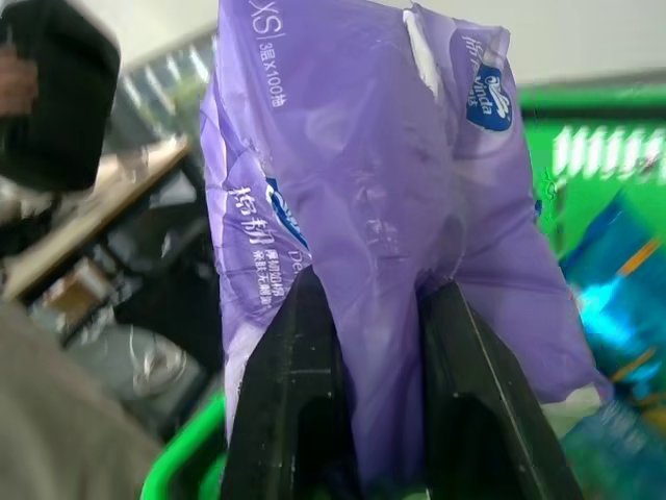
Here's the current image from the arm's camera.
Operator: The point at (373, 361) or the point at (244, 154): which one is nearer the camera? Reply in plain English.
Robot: Comparing the point at (373, 361) with the point at (244, 154), the nearer to the camera is the point at (373, 361).
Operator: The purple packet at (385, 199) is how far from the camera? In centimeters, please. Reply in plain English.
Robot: The z-distance from the camera to the purple packet at (385, 199) is 6.9 cm.
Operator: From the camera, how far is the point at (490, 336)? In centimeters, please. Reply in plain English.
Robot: From the viewpoint of this photo, the point at (490, 336) is 6.4 cm away.
